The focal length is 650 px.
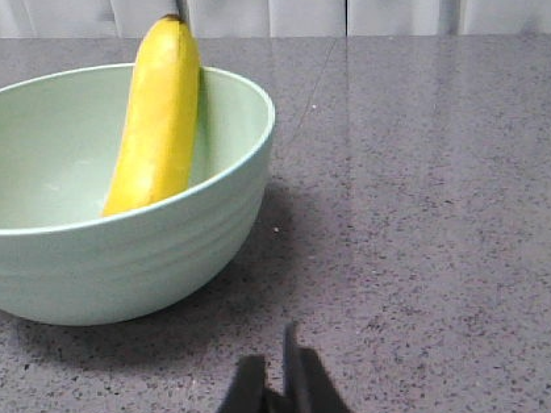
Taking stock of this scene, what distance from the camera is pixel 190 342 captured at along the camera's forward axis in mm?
337

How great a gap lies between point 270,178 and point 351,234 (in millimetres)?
97

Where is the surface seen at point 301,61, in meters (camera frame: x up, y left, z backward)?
(0.154, -0.028, -0.693)

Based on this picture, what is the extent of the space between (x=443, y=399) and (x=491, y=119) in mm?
310

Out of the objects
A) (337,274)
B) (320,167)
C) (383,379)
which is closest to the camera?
(383,379)

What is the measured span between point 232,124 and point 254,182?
0.301 feet

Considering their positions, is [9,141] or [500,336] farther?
[9,141]

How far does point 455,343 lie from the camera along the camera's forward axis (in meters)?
0.322

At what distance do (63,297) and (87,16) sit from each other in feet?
2.001

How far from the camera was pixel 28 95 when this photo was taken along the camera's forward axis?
1.345 ft

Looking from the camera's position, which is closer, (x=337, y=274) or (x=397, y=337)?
(x=397, y=337)

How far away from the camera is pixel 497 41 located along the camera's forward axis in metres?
0.696

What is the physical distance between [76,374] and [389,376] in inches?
6.09

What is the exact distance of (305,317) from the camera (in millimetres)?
346

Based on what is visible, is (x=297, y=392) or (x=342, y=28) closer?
(x=297, y=392)

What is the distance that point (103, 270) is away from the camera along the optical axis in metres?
0.280

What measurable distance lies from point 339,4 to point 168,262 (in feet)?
1.748

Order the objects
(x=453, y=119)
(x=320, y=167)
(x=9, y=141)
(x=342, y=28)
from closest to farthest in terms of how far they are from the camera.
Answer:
1. (x=9, y=141)
2. (x=320, y=167)
3. (x=453, y=119)
4. (x=342, y=28)

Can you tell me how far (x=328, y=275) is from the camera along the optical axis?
14.82 inches

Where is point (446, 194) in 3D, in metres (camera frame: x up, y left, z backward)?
(0.008, -0.116, -0.443)

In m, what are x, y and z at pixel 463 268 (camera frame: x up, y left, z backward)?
(-0.036, -0.108, -0.373)

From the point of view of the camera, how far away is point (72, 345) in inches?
13.41

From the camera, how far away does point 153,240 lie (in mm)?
279
